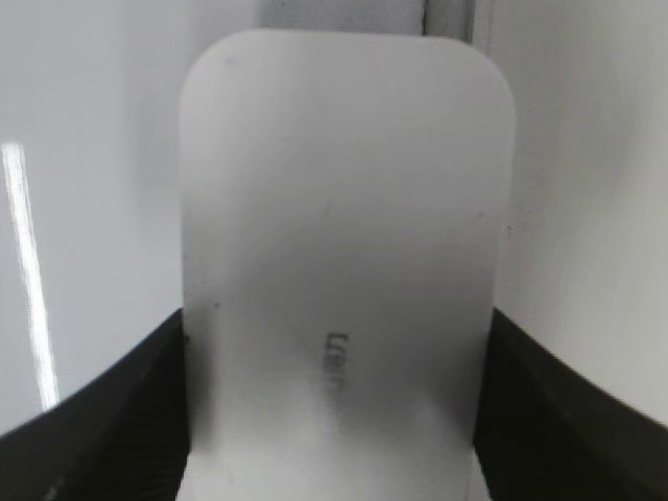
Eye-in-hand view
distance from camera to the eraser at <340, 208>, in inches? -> 3.7 in
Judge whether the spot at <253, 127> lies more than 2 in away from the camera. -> yes
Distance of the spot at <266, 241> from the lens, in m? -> 0.095 m
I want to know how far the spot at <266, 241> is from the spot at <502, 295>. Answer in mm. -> 106 mm
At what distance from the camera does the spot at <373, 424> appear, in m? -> 0.103 m
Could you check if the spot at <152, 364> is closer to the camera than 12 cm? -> yes
